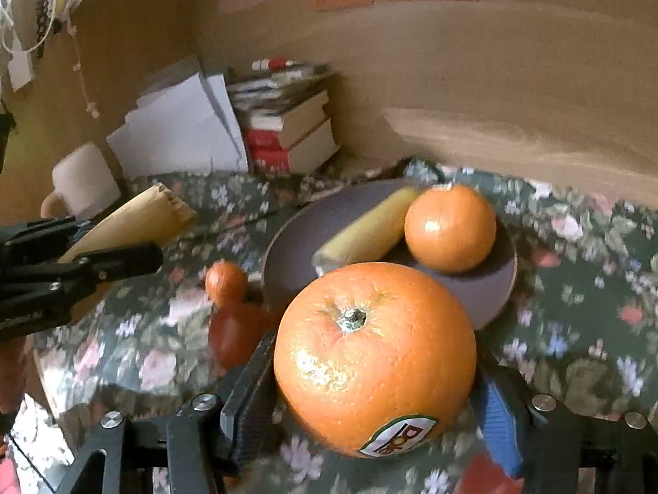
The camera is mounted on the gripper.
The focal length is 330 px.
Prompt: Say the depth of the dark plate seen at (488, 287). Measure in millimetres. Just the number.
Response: 221

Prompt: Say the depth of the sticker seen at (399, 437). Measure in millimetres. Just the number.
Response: 79

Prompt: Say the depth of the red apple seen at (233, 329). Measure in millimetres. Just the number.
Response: 179

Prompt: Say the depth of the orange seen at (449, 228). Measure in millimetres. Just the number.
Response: 213

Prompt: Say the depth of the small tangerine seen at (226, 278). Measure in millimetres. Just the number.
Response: 236

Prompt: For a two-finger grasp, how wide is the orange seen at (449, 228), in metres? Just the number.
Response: 0.066

